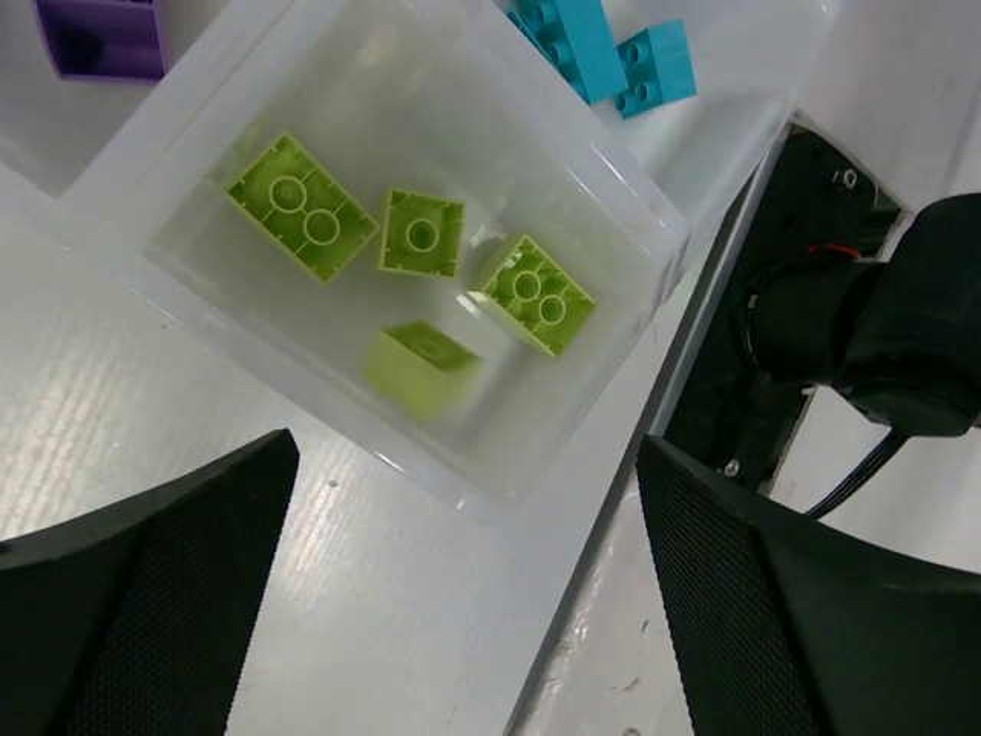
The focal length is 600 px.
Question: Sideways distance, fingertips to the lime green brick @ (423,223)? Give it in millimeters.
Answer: 21 mm to the left.

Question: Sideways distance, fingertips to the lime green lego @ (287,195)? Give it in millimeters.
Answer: 67 mm to the left.

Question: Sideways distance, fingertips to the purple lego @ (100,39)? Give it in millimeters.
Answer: 118 mm to the left.

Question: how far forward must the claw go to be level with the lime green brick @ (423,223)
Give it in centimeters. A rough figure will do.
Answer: Approximately 11 cm.

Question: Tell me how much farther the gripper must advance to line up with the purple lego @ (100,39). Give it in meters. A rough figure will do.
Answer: Approximately 0.12 m.

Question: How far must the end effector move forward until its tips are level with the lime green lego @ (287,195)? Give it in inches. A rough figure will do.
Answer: Approximately 4 in.

